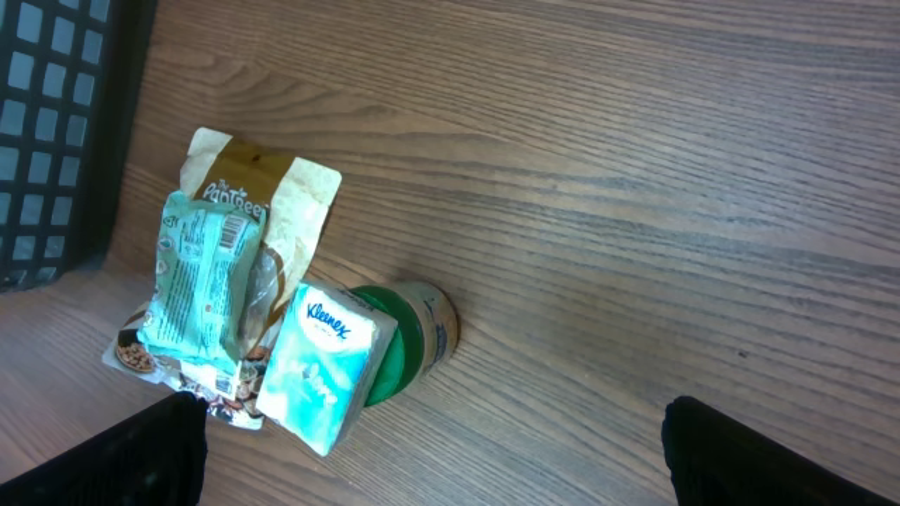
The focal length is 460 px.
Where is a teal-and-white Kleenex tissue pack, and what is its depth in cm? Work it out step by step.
Pixel: (335, 335)
Edge pixels: (294, 432), (352, 295)
Apparent size = sqrt((352 - 294)^2 + (432 - 295)^2) = 149 px
True size ≈ 7.6 cm
Distance = focal length * true size / apparent size = 460 * 7.6 / 149 = 23.5 cm
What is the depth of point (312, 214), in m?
0.350
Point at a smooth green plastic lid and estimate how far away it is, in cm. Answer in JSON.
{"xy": [401, 363], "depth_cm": 24.1}
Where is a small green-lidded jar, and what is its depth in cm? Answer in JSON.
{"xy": [411, 301], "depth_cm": 27.0}
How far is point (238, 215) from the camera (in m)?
0.346
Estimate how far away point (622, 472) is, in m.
0.278
